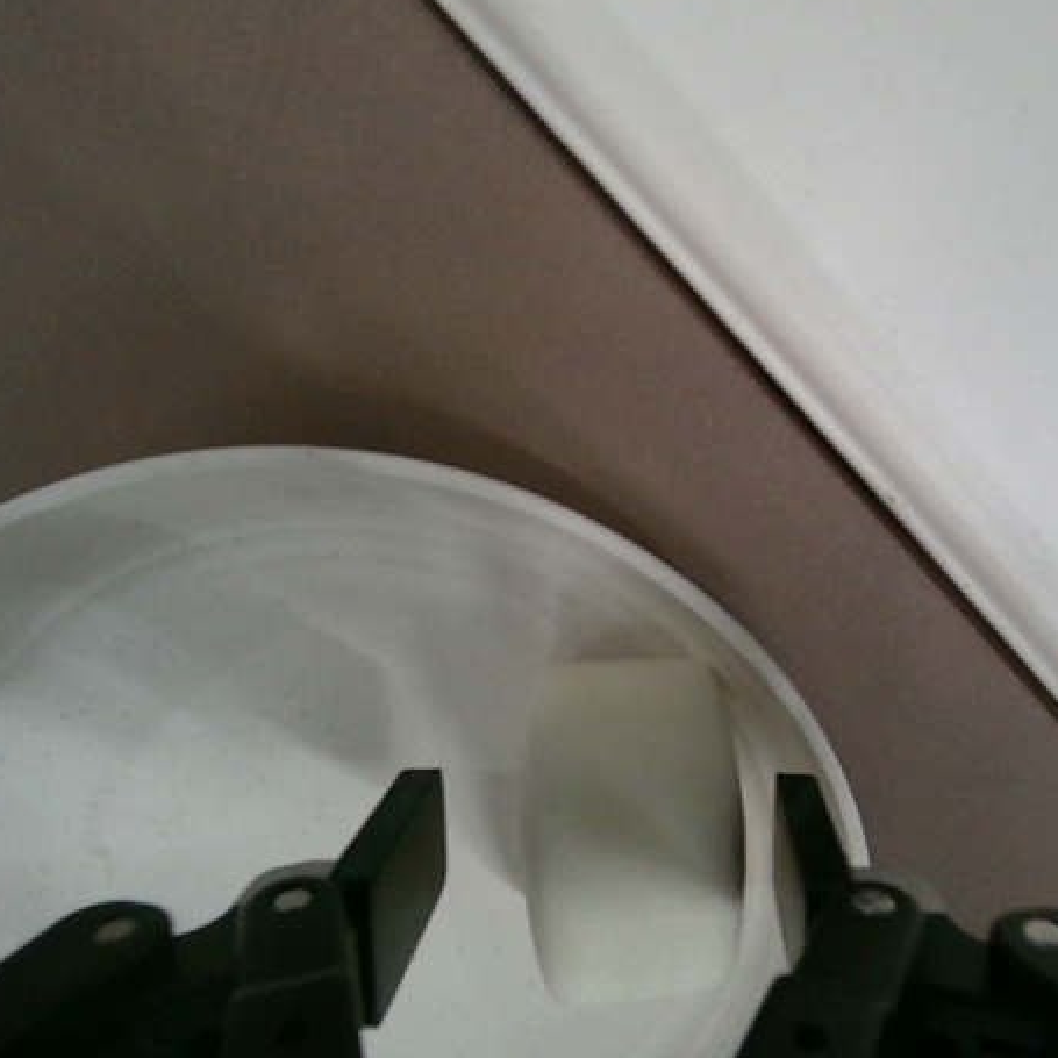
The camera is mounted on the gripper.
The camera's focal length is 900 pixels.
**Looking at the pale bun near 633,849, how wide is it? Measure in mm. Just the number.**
36

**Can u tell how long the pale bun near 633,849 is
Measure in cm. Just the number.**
5.6

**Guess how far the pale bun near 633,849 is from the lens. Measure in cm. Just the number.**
14.4

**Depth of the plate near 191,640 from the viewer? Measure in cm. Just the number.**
16.5

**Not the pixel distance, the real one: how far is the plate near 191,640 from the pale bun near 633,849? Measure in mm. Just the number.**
90

